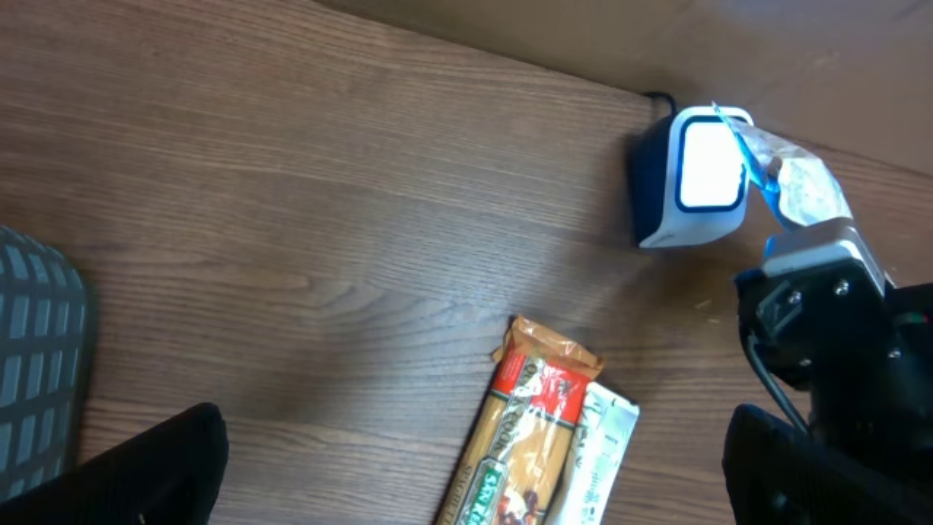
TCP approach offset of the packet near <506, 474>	21.0 cm
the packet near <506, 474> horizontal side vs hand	right
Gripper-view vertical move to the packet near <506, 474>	down
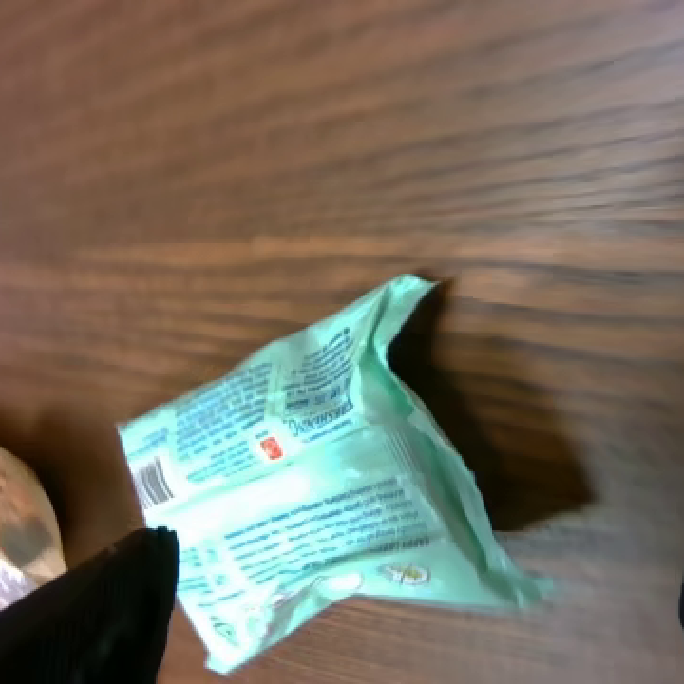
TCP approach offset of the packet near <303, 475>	4.4 cm
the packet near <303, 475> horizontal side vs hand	left
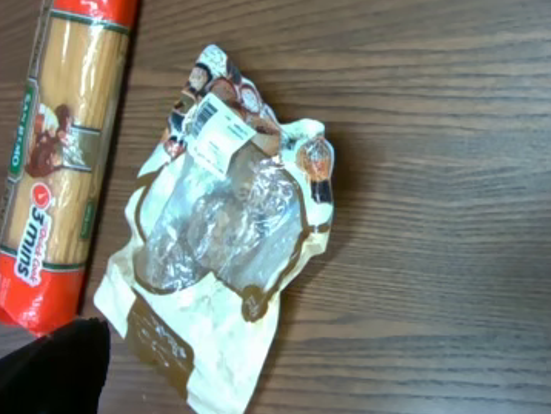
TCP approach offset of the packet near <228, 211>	19.1 cm
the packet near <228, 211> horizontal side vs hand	left
